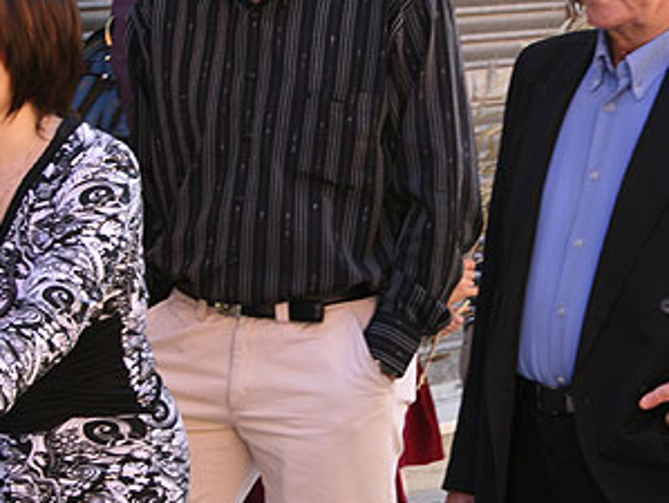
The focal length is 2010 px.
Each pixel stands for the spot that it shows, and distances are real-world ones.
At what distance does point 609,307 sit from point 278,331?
3.12 ft

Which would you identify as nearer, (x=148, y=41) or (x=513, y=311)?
(x=513, y=311)

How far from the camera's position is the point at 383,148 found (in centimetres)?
442

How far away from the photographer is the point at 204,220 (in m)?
4.39

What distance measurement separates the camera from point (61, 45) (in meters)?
3.85

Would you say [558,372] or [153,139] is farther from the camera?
[153,139]

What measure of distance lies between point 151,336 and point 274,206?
0.41 metres

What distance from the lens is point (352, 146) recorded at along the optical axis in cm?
435

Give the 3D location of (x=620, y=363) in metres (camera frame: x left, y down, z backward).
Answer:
(-0.52, 0.20, -3.62)

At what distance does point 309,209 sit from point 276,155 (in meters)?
0.14

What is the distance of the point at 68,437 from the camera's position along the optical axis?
3785 millimetres

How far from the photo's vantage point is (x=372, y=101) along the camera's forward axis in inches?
171

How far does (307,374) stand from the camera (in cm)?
432

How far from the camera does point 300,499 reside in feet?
14.3

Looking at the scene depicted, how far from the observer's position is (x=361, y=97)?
4.35m

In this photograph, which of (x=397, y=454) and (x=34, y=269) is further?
(x=397, y=454)

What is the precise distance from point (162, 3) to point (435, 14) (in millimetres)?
625

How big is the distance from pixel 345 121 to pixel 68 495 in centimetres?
107

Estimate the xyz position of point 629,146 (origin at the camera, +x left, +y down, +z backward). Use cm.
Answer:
(-55, -19, -371)

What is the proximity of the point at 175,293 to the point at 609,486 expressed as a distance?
4.14ft

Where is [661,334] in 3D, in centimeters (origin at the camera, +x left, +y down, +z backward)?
(-59, 15, -359)
